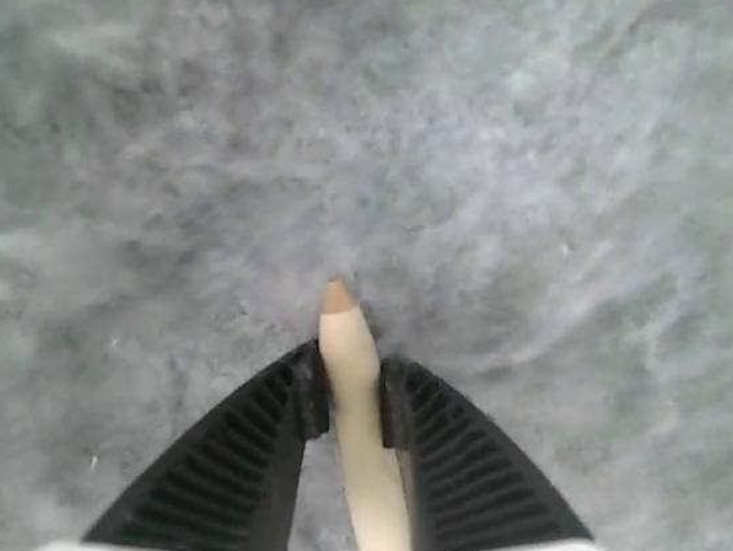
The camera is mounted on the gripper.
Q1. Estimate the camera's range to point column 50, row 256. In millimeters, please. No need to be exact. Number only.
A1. 116

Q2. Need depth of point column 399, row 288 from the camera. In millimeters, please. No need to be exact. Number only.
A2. 115

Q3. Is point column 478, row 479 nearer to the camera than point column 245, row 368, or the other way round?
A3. point column 478, row 479

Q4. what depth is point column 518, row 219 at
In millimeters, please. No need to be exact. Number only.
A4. 111

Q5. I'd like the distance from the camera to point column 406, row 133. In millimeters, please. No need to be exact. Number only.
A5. 107

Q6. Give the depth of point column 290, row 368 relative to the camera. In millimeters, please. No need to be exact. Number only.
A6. 113

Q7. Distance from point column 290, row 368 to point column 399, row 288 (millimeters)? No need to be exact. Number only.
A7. 25

